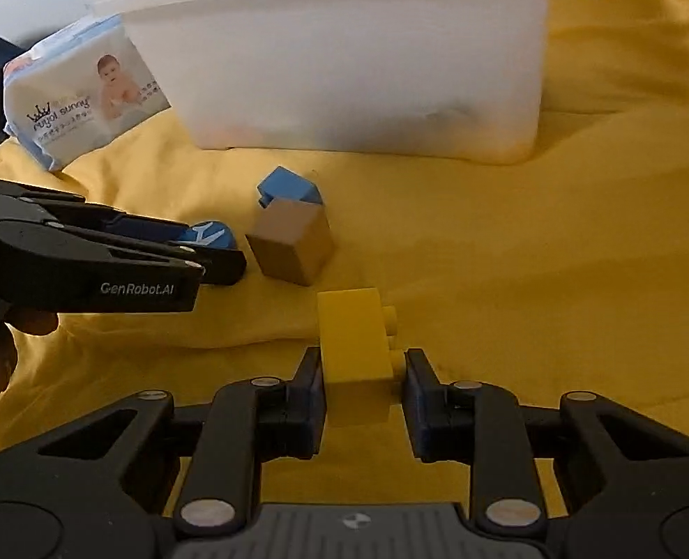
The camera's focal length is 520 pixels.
- closer to camera (the point at (509, 109) vs the brick at (357, 350)): The brick at (357, 350)
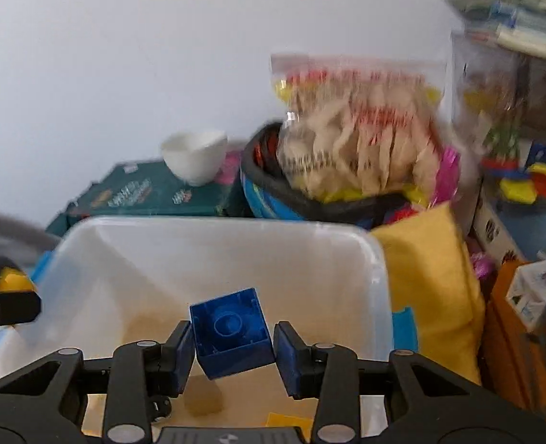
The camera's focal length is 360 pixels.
- closer to camera (the point at (176, 374) vs the bin at (219, 231)): The point at (176, 374)
